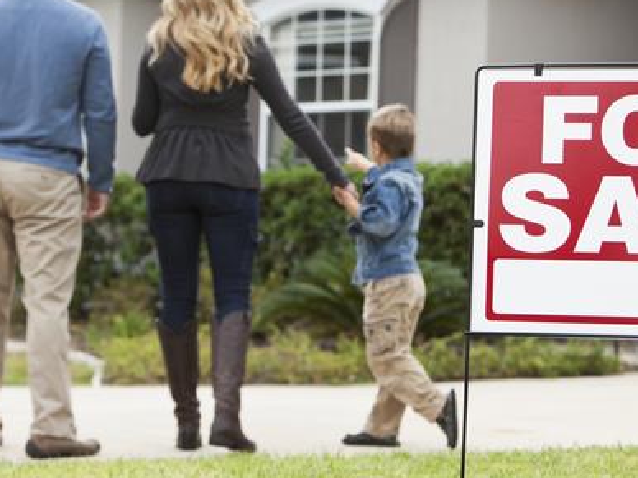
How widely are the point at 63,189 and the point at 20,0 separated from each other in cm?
87

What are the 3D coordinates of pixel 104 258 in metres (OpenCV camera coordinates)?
(-1.93, 0.18, 16.01)

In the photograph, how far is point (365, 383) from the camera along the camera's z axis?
39.4 feet

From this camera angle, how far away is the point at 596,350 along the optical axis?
12.8m

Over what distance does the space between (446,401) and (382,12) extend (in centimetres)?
969

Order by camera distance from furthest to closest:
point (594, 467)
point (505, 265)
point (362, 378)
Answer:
1. point (362, 378)
2. point (594, 467)
3. point (505, 265)

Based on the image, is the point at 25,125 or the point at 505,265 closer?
the point at 505,265

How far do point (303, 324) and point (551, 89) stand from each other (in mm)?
8977

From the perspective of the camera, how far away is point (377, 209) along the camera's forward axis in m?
7.79

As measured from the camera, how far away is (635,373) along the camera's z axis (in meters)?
12.9

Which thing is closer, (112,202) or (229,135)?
(229,135)

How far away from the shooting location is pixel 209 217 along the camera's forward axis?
772 centimetres

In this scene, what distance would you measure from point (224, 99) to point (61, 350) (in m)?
1.29

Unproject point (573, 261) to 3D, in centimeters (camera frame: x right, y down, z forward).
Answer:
(71, 6, 504)

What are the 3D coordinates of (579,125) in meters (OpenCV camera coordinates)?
(0.74, -0.32, 5.07)

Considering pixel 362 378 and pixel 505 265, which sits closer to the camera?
pixel 505 265

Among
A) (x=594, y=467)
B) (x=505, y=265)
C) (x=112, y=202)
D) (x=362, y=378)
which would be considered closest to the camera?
(x=505, y=265)

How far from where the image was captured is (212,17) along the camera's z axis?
25.1 ft

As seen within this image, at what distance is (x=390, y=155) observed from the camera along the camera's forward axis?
26.4ft

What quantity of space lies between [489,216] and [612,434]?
13.0 feet

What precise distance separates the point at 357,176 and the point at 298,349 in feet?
6.62

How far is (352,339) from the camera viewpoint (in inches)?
524

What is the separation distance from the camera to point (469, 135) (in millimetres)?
16285
